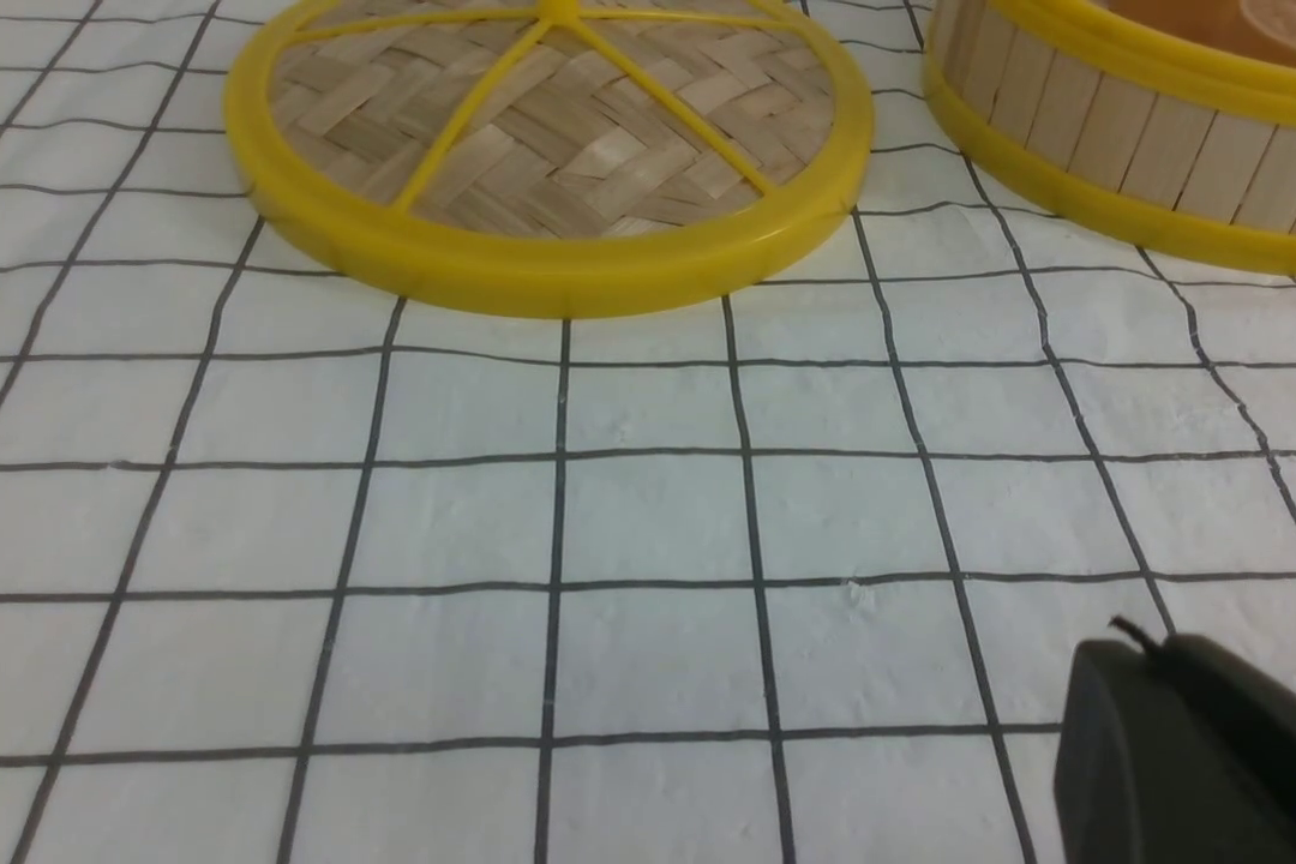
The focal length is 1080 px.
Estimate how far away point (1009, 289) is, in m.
0.342
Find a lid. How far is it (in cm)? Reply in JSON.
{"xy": [547, 157], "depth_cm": 32.6}
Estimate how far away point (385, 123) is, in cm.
33.4
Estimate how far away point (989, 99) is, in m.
0.380
